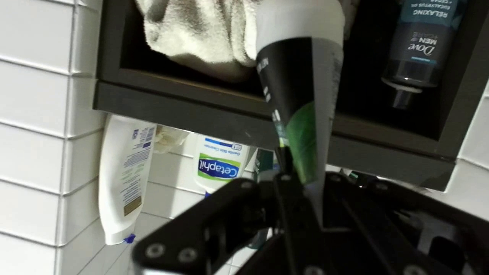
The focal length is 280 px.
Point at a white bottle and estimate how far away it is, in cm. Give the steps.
Location: (221, 155)
Edge pixels: (194, 161), (242, 172)
Span in the image = √((242 − 194)² + (172 − 161)²) = 49 px
Physical span ≈ 9.4 cm
Depth = focal length × physical span ÷ span in the image = 280 × 9.4 ÷ 49 = 53.7 cm
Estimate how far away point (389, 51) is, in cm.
35.8
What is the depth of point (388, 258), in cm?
7.3
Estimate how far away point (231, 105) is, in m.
0.336
